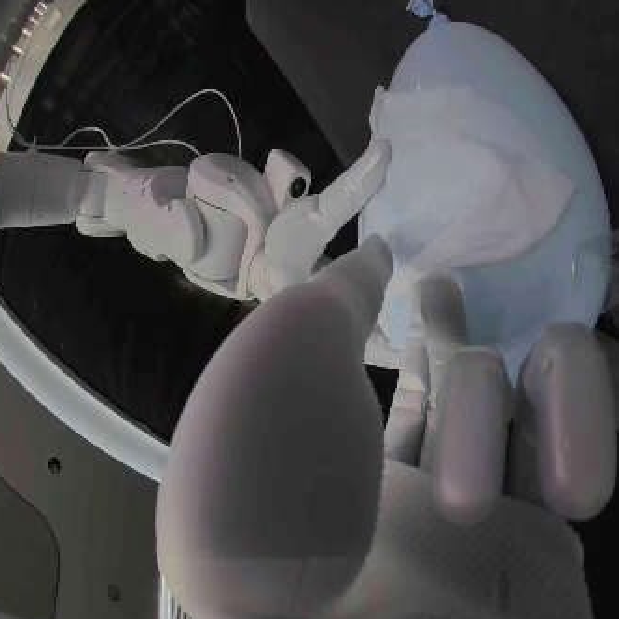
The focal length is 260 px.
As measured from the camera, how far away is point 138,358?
1.156 m

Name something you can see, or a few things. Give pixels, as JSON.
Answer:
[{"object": "mask", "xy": [465, 192]}, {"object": "balloon", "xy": [558, 297]}]

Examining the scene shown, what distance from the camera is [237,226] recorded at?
0.215m

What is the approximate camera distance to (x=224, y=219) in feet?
0.690

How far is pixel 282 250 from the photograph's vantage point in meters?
0.187

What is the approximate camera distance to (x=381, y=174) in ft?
0.460

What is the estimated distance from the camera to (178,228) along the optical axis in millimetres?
213

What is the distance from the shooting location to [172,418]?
135.2 cm

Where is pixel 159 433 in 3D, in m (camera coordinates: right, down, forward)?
(-0.957, 0.573, 1.394)

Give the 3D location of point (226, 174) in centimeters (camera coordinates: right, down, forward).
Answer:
(-7.1, -9.0, 20.3)

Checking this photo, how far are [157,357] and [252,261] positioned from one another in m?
1.214

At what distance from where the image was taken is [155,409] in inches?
51.48
